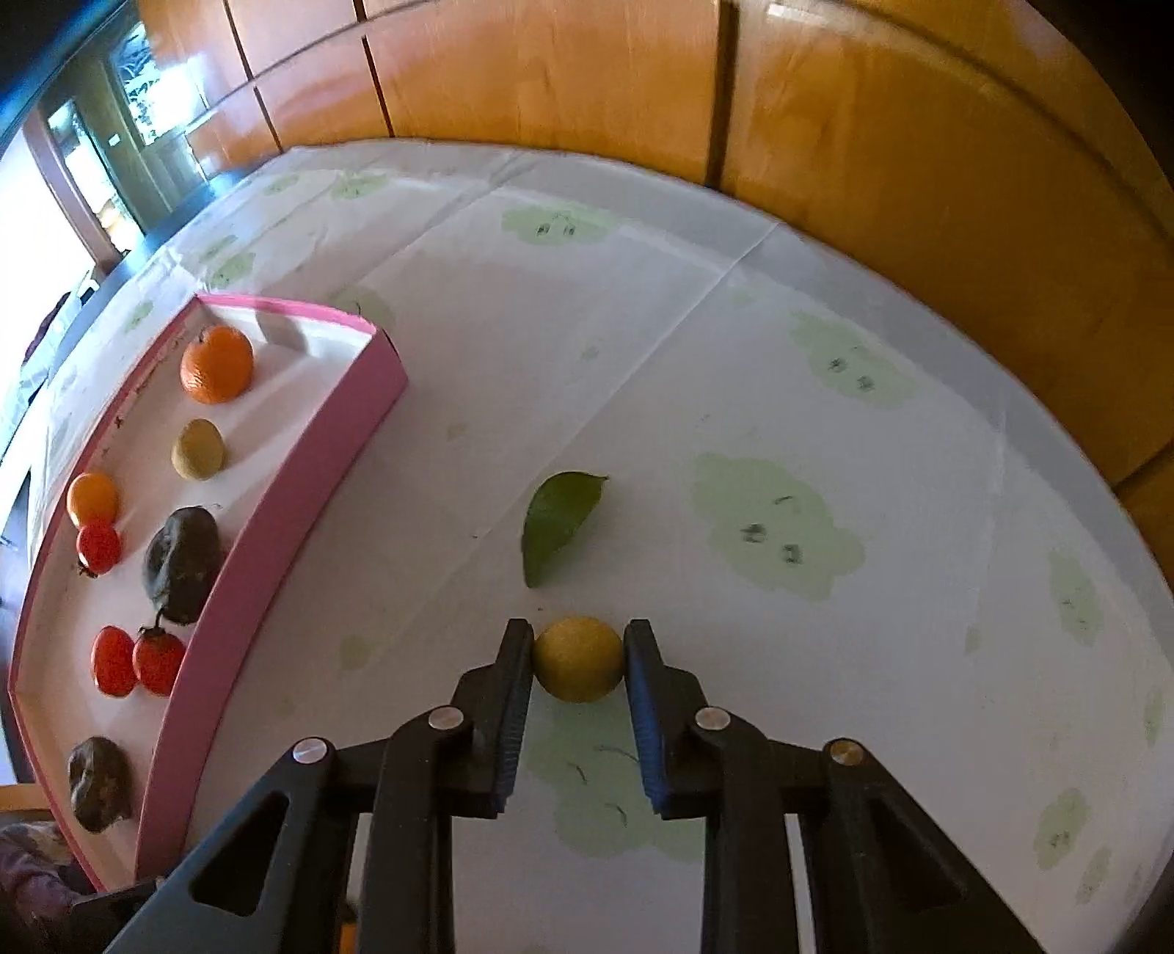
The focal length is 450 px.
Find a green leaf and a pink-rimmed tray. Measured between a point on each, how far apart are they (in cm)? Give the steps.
Green leaf: pixel (557, 521), depth ≈ 13.7 cm
Pink-rimmed tray: pixel (308, 478), depth ≈ 13.6 cm
Difference across the image ≈ 8.8 cm
Depth difference = 13.7 − 13.6 = 0.1 cm
Total distance = √(difference across the image² + depth difference²) = √(8.8² + 0.1²) = 8.8 cm
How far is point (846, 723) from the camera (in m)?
0.116
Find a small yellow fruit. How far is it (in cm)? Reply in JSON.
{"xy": [579, 658], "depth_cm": 11.2}
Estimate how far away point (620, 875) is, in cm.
10.2
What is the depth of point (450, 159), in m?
0.273
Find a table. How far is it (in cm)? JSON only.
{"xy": [734, 352], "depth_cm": 17.3}
